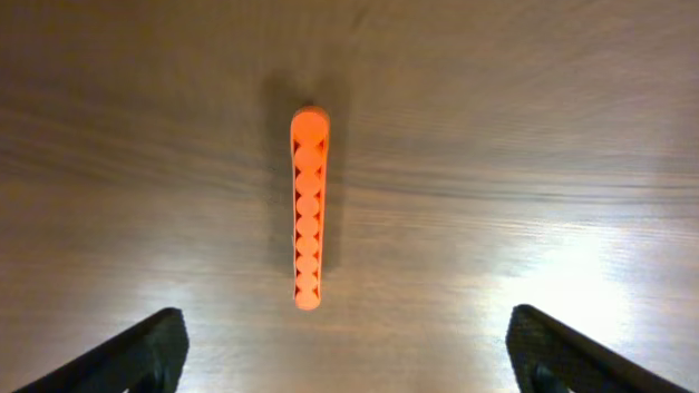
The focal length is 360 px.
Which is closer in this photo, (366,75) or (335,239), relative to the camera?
(366,75)

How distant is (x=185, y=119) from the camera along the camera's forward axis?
0.666 feet

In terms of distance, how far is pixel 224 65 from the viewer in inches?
7.64

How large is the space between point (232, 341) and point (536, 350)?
230 millimetres

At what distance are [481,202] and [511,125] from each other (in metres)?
0.050

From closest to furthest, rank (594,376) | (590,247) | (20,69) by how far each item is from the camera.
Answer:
(594,376) < (20,69) < (590,247)

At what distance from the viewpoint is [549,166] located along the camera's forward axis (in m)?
0.222

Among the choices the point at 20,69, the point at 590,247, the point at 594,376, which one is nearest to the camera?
the point at 594,376

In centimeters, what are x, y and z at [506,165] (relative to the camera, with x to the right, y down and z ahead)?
(9.6, -1.9, 22.0)

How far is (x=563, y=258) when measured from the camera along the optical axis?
0.246 meters

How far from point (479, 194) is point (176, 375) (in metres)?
0.191

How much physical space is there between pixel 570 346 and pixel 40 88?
0.260m

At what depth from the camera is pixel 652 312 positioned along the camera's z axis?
0.874 feet

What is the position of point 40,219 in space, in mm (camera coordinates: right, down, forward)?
(-190, 14, 221)

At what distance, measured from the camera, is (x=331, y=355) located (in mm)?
268

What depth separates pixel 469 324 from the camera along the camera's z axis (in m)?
0.263

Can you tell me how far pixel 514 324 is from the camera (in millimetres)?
93

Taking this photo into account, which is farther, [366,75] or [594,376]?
[366,75]

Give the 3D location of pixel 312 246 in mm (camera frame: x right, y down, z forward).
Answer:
(-21, 29, 210)

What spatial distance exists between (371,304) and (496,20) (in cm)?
19.1

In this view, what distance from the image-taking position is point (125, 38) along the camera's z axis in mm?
187

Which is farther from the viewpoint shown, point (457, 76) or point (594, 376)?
point (457, 76)

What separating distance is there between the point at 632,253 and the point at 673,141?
7.8cm
